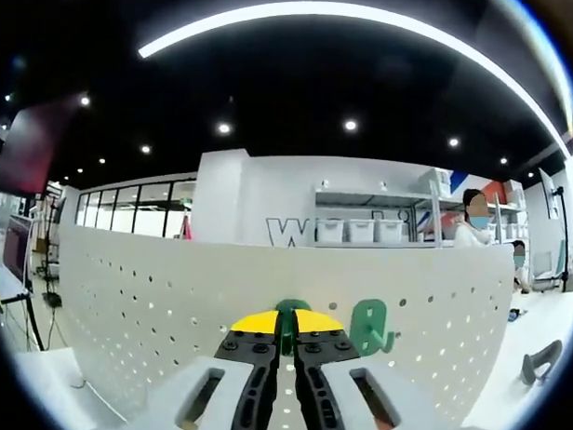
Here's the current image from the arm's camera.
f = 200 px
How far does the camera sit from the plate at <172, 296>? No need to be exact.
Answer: 13cm.
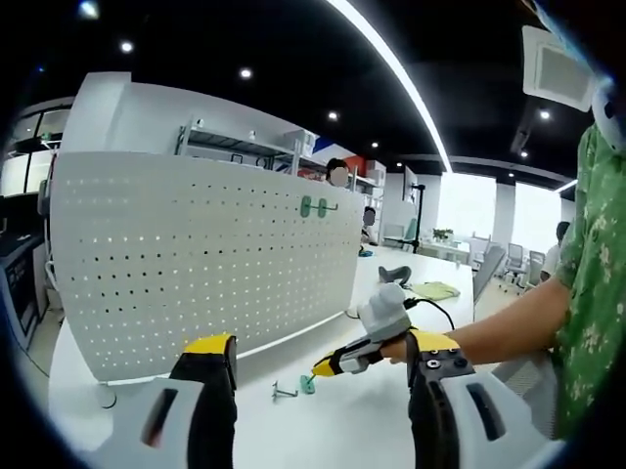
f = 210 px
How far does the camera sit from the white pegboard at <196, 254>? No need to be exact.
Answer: 27cm.
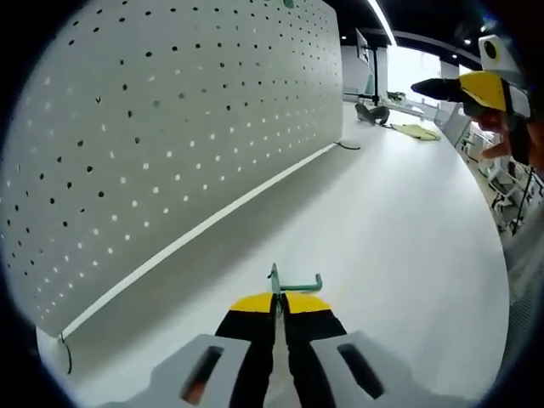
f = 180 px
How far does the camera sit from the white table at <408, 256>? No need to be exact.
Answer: 15cm.
